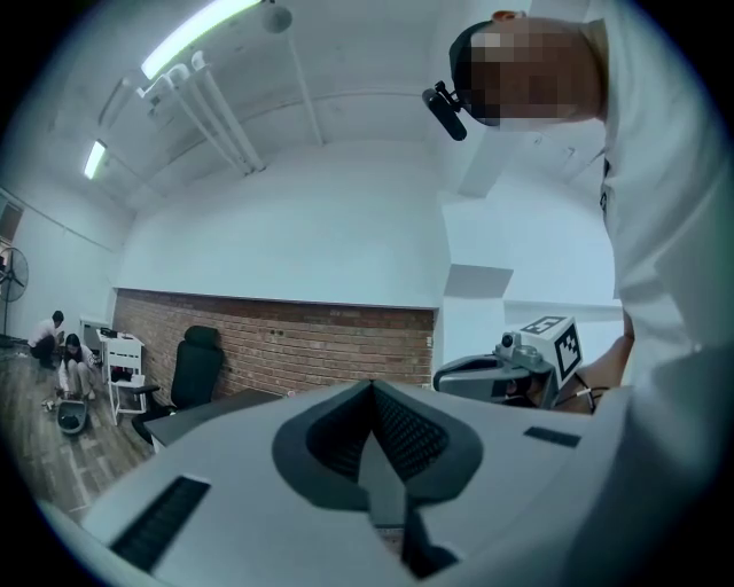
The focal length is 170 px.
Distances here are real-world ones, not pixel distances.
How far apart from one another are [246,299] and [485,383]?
1546mm

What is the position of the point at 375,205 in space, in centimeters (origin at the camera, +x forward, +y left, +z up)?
(117.4, -5.9, 63.9)

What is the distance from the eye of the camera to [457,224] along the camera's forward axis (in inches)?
34.47

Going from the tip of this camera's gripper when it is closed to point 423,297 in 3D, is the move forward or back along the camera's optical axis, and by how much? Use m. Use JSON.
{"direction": "forward", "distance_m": 0.895}

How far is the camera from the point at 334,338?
1.125 metres

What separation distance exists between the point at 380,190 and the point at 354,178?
258mm

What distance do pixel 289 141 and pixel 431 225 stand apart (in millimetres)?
1725

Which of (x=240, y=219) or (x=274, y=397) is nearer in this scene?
(x=274, y=397)

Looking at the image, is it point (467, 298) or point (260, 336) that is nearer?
point (467, 298)

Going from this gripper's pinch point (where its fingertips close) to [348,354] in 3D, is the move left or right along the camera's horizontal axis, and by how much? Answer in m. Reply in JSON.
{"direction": "left", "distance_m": 0.135}

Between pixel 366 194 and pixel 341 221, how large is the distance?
308 millimetres

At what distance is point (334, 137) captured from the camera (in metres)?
1.361

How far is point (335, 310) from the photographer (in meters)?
1.165

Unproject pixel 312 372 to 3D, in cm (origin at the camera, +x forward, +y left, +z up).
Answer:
(108.6, 37.2, -53.1)

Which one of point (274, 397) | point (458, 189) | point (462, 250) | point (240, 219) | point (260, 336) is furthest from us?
point (240, 219)

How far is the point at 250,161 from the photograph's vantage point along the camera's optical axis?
4.201 feet

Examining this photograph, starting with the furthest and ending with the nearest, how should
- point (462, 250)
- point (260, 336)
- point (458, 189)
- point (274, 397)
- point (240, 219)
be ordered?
point (240, 219) > point (260, 336) > point (274, 397) > point (458, 189) > point (462, 250)

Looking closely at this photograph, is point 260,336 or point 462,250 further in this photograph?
point 260,336

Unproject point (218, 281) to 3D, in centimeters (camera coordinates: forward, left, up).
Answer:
(114.1, 119.9, 10.0)

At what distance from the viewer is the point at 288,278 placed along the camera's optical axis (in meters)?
1.094

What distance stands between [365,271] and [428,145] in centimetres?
141.8

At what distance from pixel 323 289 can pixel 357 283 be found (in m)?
0.211

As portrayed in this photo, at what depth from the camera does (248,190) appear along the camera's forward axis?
134.8cm

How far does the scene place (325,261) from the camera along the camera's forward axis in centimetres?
109.8

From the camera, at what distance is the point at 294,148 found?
4.753ft

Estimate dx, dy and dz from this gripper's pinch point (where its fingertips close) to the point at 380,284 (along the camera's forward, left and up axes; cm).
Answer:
(92.9, -6.9, 10.7)

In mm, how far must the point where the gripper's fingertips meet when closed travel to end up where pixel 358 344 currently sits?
1037
